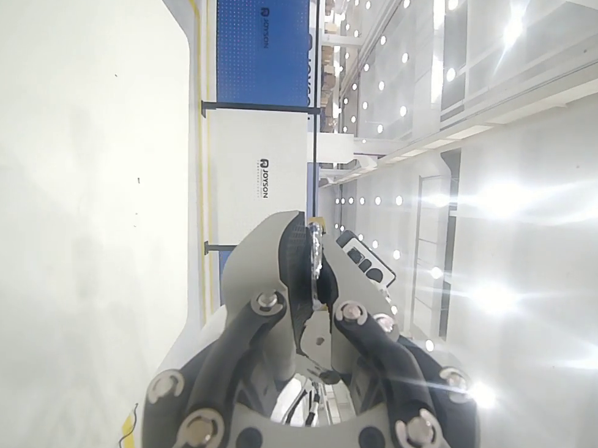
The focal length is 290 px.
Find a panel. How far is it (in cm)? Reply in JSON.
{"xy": [257, 29], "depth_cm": 282.3}
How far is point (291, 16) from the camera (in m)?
2.834
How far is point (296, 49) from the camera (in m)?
2.896
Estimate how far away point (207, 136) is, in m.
2.961
